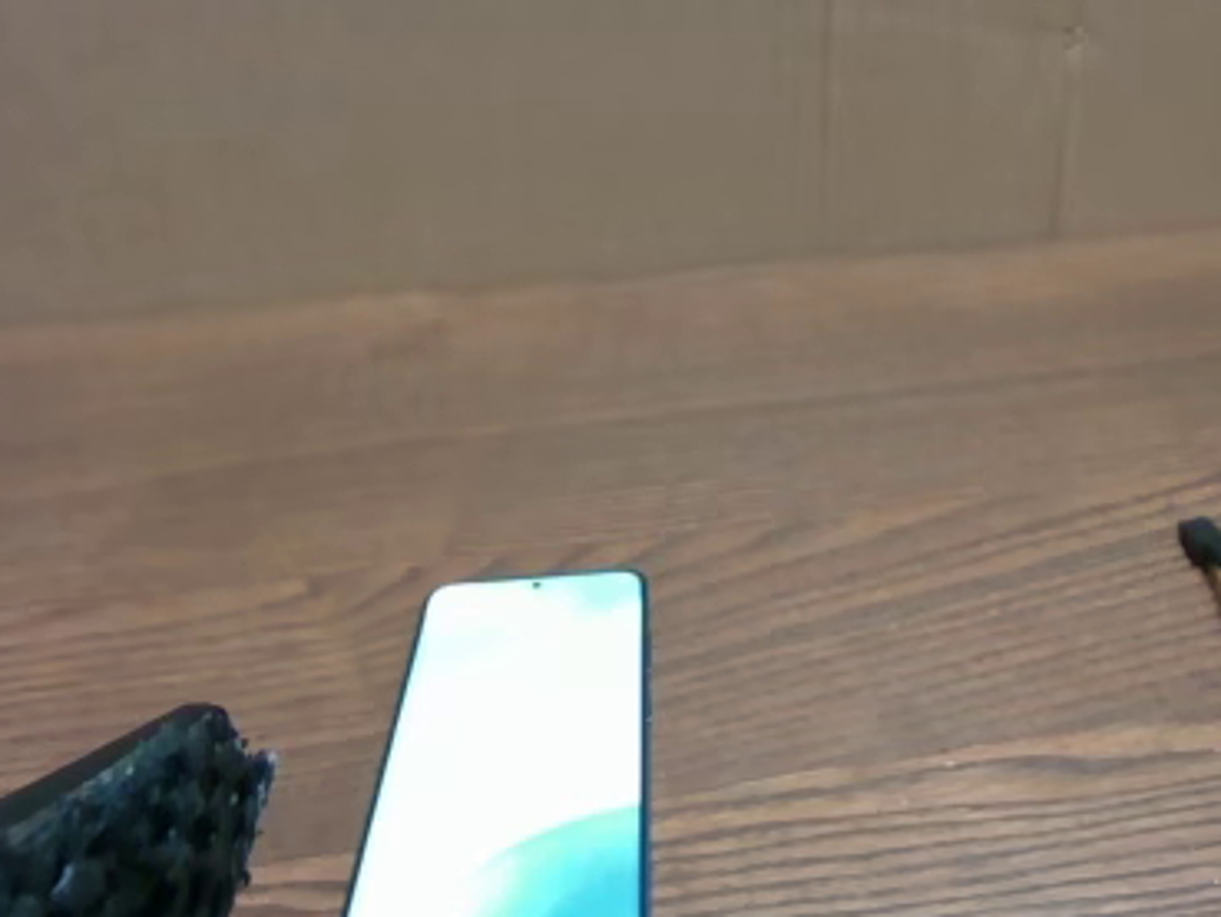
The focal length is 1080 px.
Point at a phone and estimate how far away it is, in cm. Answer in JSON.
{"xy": [501, 878], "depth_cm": 27.0}
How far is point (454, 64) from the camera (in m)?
0.559
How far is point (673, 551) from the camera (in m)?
0.401
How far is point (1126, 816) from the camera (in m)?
0.295
